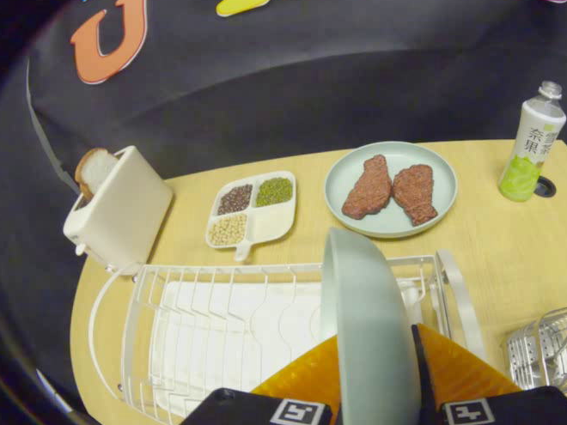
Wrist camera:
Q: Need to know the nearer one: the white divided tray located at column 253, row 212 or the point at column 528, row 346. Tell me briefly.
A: The point at column 528, row 346.
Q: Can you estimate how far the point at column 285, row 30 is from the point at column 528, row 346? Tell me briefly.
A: 67.0 centimetres
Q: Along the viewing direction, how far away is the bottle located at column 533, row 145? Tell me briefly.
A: 23.1 centimetres from the camera.
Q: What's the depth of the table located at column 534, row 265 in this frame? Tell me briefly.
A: Roughly 23.7 centimetres.
